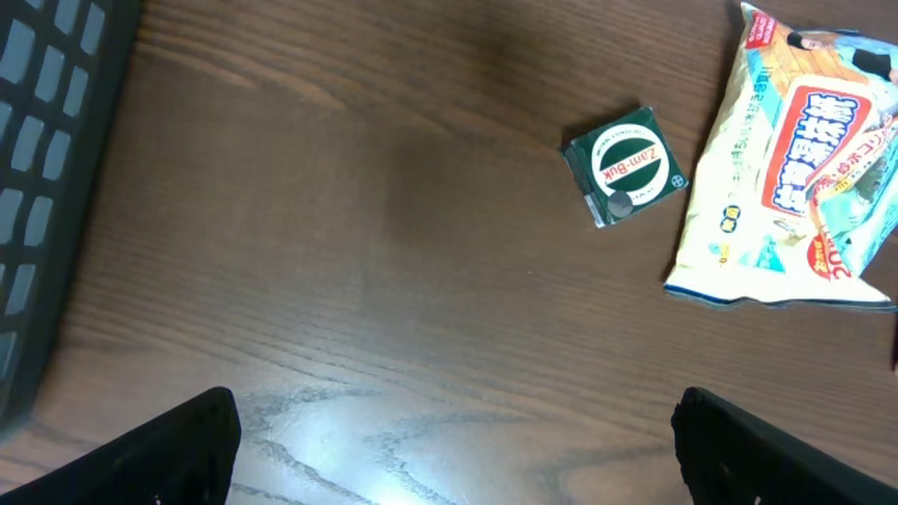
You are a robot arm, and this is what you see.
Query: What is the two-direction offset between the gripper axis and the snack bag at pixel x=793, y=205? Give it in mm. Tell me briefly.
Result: Shift 224 mm right and 29 mm down.
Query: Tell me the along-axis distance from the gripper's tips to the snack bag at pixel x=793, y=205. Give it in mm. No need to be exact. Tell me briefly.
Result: The snack bag at pixel x=793, y=205 is 209 mm ahead.
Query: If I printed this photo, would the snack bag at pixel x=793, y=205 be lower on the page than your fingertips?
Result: No.
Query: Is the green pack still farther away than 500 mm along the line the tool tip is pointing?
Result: no
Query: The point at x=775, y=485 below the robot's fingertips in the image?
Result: Yes.
